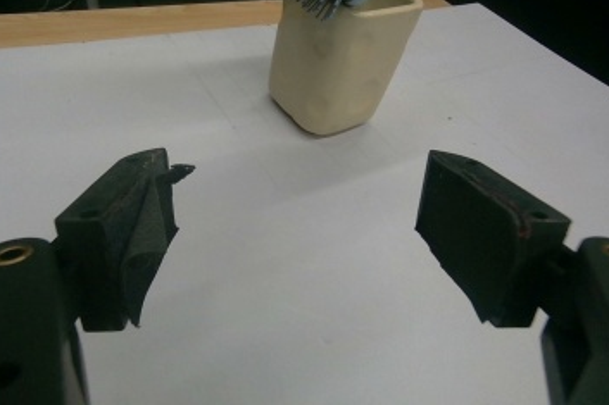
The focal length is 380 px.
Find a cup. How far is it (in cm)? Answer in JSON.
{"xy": [342, 61], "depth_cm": 25.6}
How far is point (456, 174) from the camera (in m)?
0.092
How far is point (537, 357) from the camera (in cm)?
22.5
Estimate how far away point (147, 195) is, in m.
0.090
